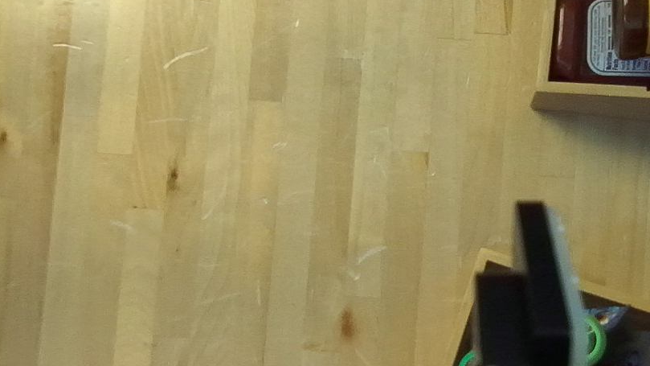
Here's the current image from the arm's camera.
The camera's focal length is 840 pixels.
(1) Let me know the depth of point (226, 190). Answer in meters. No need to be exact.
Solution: Close to 0.66 m.
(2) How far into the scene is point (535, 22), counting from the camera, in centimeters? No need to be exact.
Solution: I'd estimate 64 cm.
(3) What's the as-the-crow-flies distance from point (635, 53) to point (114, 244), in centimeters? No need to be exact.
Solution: Roughly 41 cm in a straight line.
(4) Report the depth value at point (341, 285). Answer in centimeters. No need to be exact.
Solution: It's 64 cm away.
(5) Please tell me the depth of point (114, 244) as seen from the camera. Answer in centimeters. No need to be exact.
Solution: Around 67 cm.
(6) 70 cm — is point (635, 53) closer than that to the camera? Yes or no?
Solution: Yes
